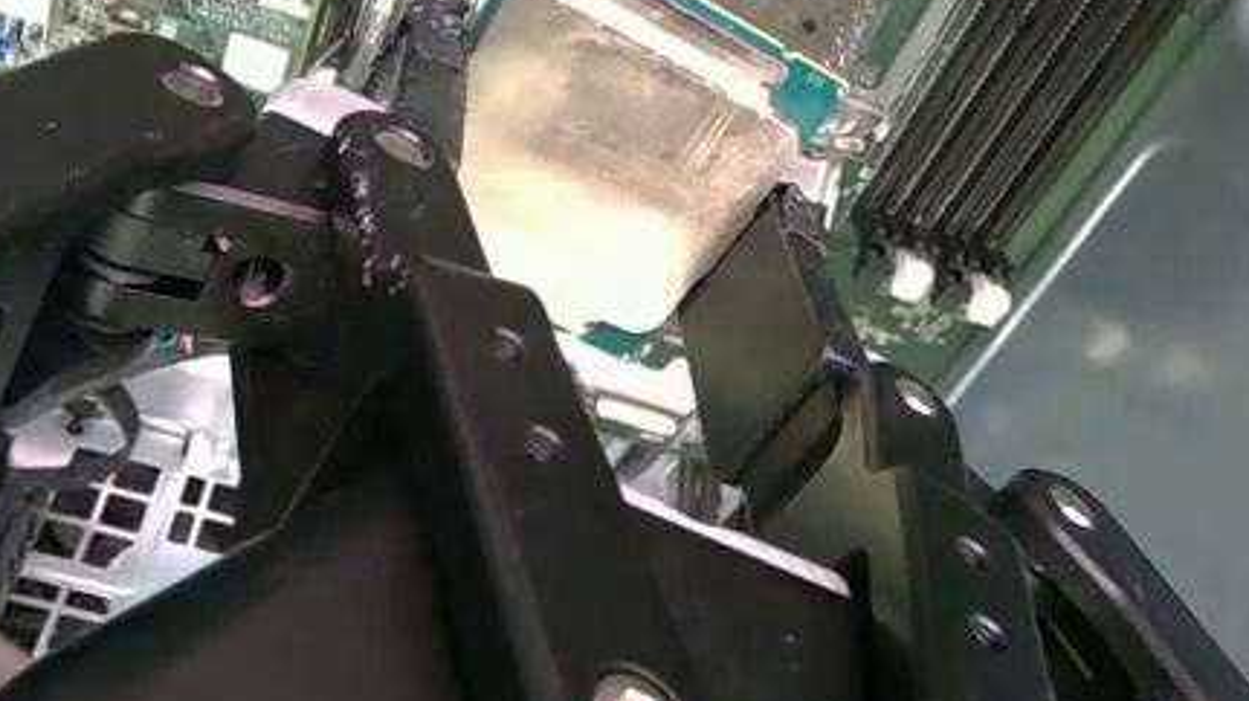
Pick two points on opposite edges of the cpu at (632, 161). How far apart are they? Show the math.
Physical size ≈ 4.2 cm
Endpoints: (468, 67), (744, 225)
Apparent size = √((744 - 468)² + (225 - 67)²) = 318 px
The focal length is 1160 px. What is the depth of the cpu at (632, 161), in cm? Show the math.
Distance = focal length × physical size / apparent size = 1160 × 4.2 / 318 = 15.3 cm
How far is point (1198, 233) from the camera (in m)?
0.23
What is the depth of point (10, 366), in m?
0.09
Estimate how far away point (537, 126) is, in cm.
14.2
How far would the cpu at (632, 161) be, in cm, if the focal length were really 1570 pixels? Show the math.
Distance = focal length × physical size / apparent size = 1570 × 4.2 / 318 = 20.7 cm
